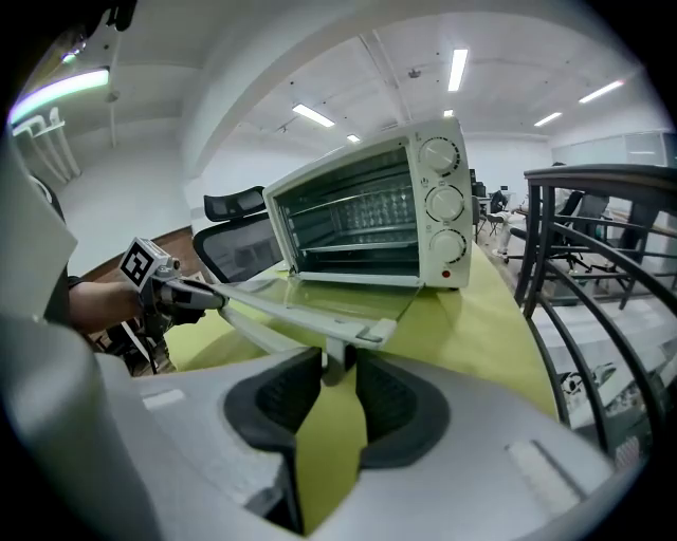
Q: Estimate depth: the oven seen at (370, 217).
A: 50.7 cm
Q: Is it the case that the bar seen at (276, 310) is closer to the camera than the surface at (409, 352)? (yes/no)
A: yes
Q: Where along the depth axis is the surface at (197, 284), counting from the camera?
A: 23.0 cm
